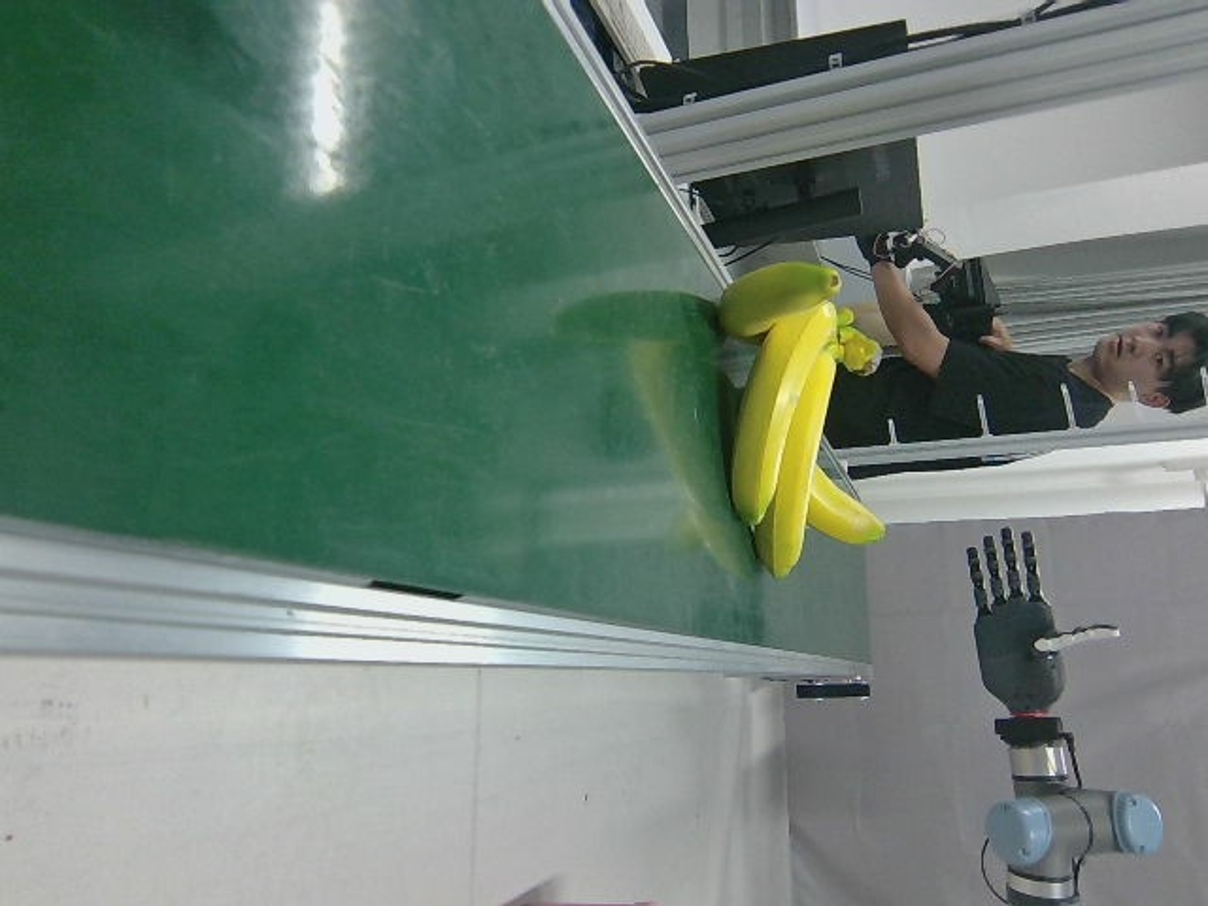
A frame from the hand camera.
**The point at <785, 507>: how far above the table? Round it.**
About 1 inch.

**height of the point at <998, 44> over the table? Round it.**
About 8 inches.

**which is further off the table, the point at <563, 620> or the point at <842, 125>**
The point at <842, 125>.

